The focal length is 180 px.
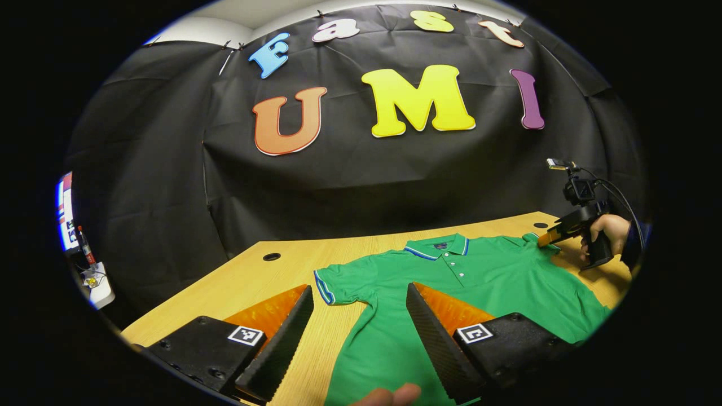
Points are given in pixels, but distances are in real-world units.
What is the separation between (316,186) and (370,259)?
30.7 centimetres

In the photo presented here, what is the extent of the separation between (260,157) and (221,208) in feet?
1.07

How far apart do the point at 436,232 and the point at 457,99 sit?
0.51 metres

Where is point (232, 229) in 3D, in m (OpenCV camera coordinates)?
(-0.549, 0.118, 0.625)

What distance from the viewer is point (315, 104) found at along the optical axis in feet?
1.65

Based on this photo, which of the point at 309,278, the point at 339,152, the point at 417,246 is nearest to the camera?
the point at 309,278

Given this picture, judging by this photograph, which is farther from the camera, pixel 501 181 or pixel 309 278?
pixel 501 181

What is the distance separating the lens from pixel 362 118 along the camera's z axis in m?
0.50

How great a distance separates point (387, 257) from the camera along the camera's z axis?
1.305 feet

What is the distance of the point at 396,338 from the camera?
0.17 meters

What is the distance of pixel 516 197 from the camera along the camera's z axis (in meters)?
0.51

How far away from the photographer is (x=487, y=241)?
1.196 ft

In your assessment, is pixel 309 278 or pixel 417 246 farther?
pixel 417 246

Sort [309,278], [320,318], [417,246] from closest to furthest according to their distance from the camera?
[320,318]
[309,278]
[417,246]

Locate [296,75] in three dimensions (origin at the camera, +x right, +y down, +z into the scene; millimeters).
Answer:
(-246, -565, 486)

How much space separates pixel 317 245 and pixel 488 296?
1.536 feet

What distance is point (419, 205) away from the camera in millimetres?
545

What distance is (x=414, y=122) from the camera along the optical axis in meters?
0.48

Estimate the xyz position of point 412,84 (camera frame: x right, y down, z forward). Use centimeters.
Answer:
(16.9, -45.2, 45.4)

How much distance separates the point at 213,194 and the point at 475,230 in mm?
991

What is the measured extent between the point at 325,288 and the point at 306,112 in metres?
0.58

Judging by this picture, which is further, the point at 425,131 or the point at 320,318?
the point at 425,131

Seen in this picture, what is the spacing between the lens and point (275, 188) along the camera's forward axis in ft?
1.90
